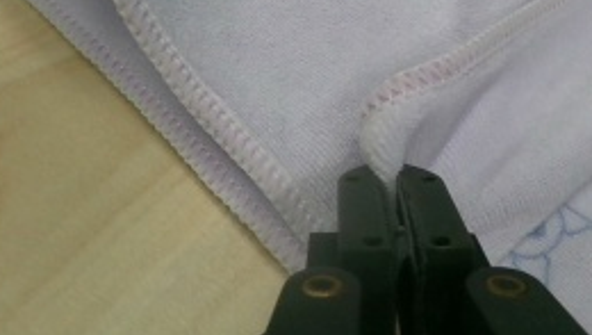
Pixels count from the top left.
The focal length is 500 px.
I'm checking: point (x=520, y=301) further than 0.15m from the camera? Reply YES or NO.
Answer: NO
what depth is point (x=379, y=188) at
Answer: Estimated at 0.097m.
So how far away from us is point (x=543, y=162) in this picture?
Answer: It's roughly 0.123m from the lens.
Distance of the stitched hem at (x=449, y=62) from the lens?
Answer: Approximately 0.134m.
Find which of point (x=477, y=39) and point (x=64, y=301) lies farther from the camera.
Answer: point (x=477, y=39)
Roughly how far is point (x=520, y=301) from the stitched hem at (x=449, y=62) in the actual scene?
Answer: Estimated: 0.086m.
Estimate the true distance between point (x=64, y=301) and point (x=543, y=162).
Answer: Just about 0.117m.
